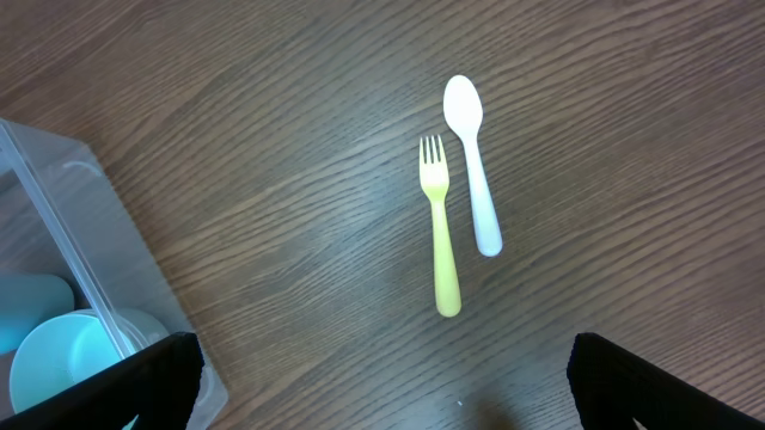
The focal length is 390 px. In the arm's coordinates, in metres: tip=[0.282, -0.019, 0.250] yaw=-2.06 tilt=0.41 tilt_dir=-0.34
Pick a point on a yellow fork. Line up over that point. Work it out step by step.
Yellow fork: at (434, 171)
Where the gripper would land: (398, 245)
Offset right in the image ≈ 0.031 m
Offset up in the image ≈ 0.067 m
Image right, in the arm's axes = (cos(yaw), sin(yaw)) = (cos(-2.06), sin(-2.06)) = (-0.470, -0.883)
Image up, in the arm's axes = (-sin(yaw), cos(yaw)) = (0.883, -0.470)
Move = offset right * image right + offset up * image up = 0.031 * (-0.470, -0.883) + 0.067 * (0.883, -0.470) = (0.045, -0.059) m
New position = tip + move = (0.282, -0.019) + (0.045, -0.059) = (0.327, -0.078) m
Distance to move = sqrt(0.045^2 + (-0.059)^2) = 0.074 m
Already lined up (within 0.02 m)? 0.074 >= 0.02, so no
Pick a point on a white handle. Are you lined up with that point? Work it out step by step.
White handle: at (484, 215)
Where the gripper would land: (398, 245)
Offset right in the image ≈ 0.075 m
Offset up in the image ≈ 0.029 m
Image right, in the arm's axes = (cos(yaw), sin(yaw)) = (cos(-2.06), sin(-2.06)) = (-0.470, -0.883)
Image up, in the arm's axes = (-sin(yaw), cos(yaw)) = (0.883, -0.470)
Move = offset right * image right + offset up * image up = 0.075 * (-0.470, -0.883) + 0.029 * (0.883, -0.470) = (-0.010, -0.080) m
New position = tip + move = (0.282, -0.019) + (-0.010, -0.080) = (0.272, -0.099) m
Distance to move = sqrt((-0.010)^2 + (-0.080)^2) = 0.081 m
Lined up (within 0.02 m)? 0.081 >= 0.02, so no
